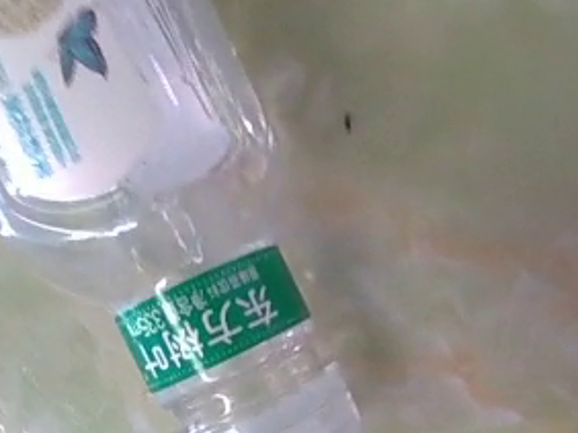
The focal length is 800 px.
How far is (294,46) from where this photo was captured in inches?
8.60

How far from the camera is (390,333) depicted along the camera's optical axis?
203mm

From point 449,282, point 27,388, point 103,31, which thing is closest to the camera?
point 103,31

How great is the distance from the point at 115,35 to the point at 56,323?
0.09 meters

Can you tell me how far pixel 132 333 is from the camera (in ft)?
0.58

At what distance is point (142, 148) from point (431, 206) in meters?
0.08

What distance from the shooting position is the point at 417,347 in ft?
0.66

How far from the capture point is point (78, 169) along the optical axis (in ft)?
0.54

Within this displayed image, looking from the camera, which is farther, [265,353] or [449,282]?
[449,282]

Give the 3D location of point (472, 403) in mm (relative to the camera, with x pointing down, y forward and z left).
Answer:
(47, 197, -46)

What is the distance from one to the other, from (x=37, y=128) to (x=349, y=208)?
0.08 metres

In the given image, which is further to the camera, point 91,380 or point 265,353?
point 91,380

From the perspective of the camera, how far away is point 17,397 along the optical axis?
22.4 cm

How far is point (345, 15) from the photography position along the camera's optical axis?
216mm

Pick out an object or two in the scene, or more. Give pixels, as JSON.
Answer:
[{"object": "clear bottle", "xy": [78, 111]}]

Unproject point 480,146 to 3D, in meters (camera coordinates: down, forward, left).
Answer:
(-0.018, 0.204, -0.050)

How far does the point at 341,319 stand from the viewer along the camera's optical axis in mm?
207

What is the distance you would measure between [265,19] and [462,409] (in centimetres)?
11.6
